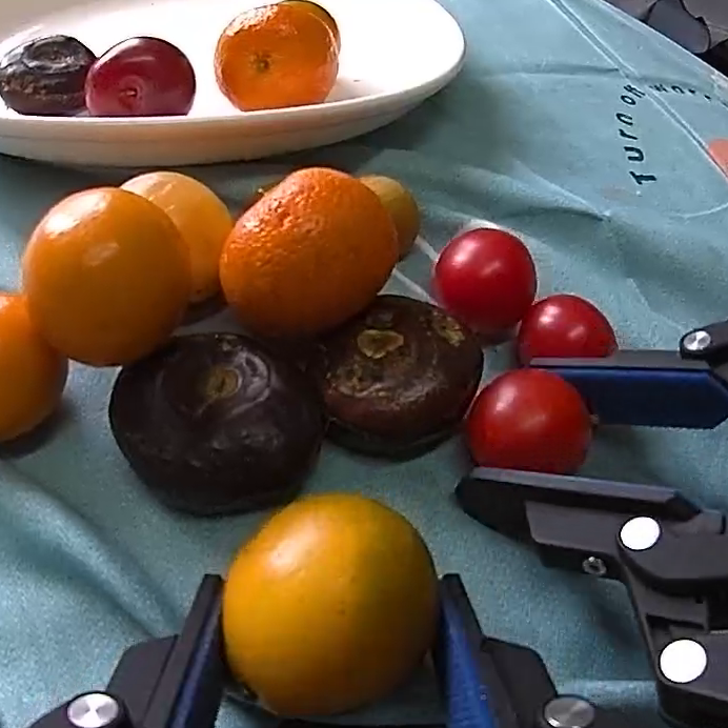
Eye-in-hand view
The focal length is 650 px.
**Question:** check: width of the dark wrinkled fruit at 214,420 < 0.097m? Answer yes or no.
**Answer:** Yes

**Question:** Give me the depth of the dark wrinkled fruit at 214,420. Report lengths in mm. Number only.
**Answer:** 133

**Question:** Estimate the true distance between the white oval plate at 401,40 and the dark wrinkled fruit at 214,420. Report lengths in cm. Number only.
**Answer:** 24

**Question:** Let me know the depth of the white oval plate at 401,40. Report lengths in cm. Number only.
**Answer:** 28

